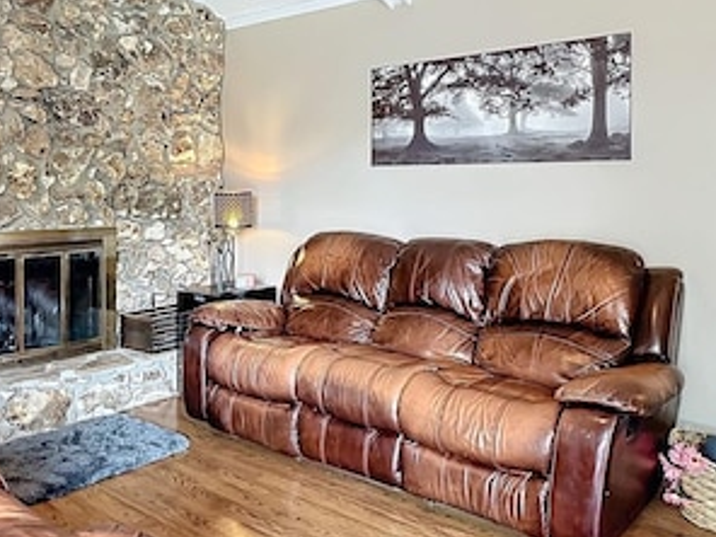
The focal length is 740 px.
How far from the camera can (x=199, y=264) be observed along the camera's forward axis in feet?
16.6

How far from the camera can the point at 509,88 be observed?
3.78m

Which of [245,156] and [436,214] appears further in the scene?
[245,156]

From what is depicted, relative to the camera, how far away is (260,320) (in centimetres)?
380

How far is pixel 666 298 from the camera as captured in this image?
3210mm

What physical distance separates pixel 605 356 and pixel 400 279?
1.10m

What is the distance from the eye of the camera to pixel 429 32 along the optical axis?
13.3 feet

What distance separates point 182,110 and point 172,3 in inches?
27.8

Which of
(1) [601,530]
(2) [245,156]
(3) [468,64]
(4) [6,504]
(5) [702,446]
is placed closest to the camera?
(4) [6,504]

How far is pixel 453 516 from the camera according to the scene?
304cm

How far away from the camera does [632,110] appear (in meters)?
3.45

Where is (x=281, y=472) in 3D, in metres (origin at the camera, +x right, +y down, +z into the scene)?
(-0.35, 0.89, 3.37)

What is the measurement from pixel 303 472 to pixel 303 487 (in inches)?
6.0

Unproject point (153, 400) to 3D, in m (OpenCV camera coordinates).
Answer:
(-1.21, 0.76, 4.33)

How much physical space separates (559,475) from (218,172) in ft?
10.8

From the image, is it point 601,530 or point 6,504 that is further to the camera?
point 601,530

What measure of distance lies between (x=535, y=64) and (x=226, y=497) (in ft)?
8.14

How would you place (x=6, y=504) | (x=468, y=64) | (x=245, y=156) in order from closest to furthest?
(x=6, y=504) < (x=468, y=64) < (x=245, y=156)

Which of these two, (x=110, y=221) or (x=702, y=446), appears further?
(x=110, y=221)

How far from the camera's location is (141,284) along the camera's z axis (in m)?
4.64

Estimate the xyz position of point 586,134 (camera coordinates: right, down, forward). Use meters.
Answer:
(1.06, -0.65, 3.57)

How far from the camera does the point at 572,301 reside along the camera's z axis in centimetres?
335

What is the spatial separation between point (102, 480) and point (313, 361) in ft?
3.39
